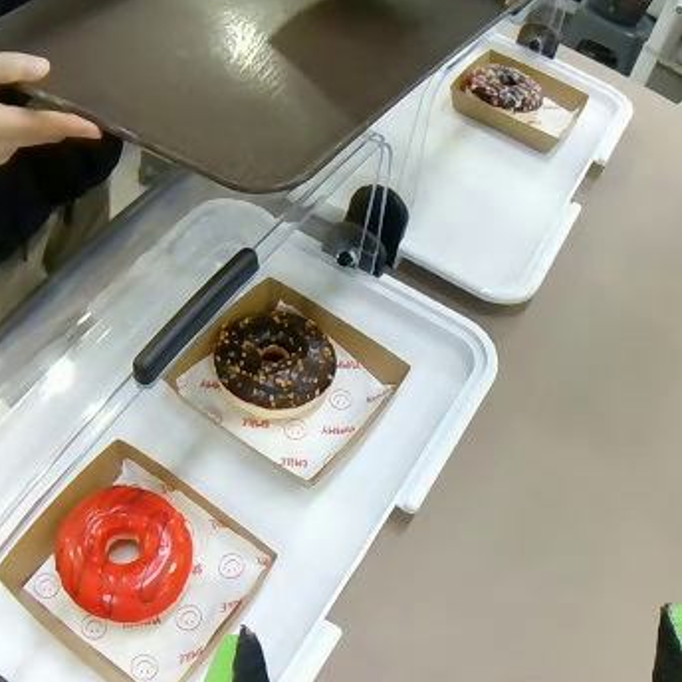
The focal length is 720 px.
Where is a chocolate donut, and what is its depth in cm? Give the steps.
Location: (272, 357)
Edges: (217, 364), (336, 364)
Span in the image = 336 - 217 = 119 px
Actual span ≈ 9.0 cm
Distance = focal length · actual span / span in the image = 720 · 9.0 / 119 = 54.5 cm
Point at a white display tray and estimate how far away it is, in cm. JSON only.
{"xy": [488, 199], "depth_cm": 70.7}
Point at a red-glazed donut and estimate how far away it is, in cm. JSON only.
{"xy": [131, 591], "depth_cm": 42.0}
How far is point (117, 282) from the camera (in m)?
0.38
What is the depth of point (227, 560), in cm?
47.1
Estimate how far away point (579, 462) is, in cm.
58.0
